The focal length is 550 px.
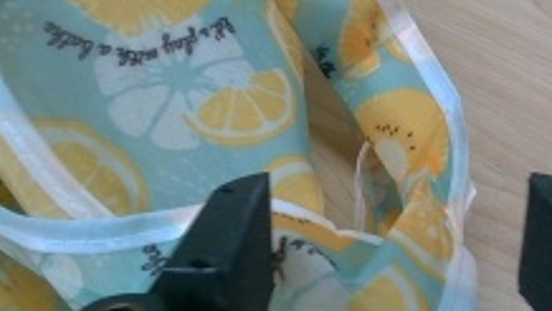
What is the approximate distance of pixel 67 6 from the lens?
0.530 ft

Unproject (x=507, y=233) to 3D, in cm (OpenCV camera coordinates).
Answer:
(8.1, 2.8, 18.3)

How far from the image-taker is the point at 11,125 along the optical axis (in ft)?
0.486

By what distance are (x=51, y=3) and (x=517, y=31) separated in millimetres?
191

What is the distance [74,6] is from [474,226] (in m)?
0.145

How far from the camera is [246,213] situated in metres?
0.088

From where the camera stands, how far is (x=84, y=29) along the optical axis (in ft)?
0.526

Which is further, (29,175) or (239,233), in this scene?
(29,175)

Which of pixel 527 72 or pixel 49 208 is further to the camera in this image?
pixel 527 72

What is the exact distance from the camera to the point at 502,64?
23.3 centimetres

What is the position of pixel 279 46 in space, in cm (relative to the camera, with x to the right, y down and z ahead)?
(0.2, -3.3, 17.1)

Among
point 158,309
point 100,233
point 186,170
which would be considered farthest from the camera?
point 186,170

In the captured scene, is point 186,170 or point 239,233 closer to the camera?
point 239,233

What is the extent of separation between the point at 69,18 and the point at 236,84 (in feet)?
0.158

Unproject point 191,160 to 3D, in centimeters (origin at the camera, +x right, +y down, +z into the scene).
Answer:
(-2.2, 0.2, 15.1)

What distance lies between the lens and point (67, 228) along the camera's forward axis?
0.421ft

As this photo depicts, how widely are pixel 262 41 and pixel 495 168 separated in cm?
10.1

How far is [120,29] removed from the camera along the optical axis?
162 millimetres

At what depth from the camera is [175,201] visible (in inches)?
5.75

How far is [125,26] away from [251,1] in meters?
0.038

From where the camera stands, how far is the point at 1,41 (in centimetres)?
15.4

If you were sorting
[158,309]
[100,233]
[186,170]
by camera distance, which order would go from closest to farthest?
[158,309] → [100,233] → [186,170]

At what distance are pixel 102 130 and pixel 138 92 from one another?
14 millimetres
